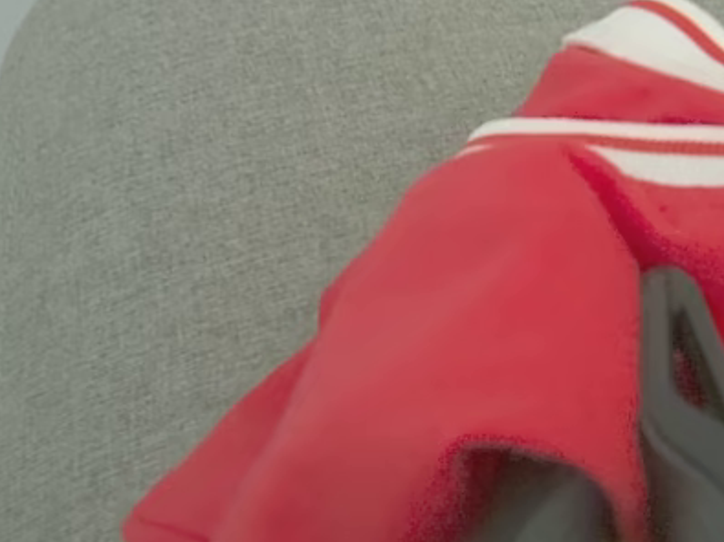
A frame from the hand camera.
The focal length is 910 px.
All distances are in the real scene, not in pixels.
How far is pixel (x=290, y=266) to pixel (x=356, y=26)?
6.8 cm.
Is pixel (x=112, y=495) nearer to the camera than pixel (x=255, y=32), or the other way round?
Pixel (x=112, y=495).
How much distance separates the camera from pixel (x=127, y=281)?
20.4 cm.
